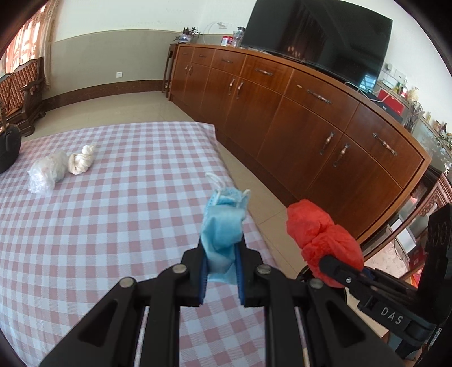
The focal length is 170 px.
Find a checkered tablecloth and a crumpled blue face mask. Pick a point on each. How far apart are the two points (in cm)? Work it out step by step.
Checkered tablecloth: pixel (113, 226), depth ≈ 18.6 cm
Crumpled blue face mask: pixel (223, 223), depth ≈ 9.0 cm
Offset in the image plane ≈ 14.0 cm
Depth offset = 18.6 - 9.0 = 9.6 cm
Straight-line distance = √(offset in the image plane² + depth offset²) = √(14.0² + 9.6²) = 17.0 cm
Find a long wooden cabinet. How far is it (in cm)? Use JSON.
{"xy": [282, 113], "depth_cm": 82.7}
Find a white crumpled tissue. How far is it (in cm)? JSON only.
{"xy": [82, 161], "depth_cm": 21.7}
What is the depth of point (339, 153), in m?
0.64
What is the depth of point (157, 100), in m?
1.86
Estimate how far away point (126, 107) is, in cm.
155.6
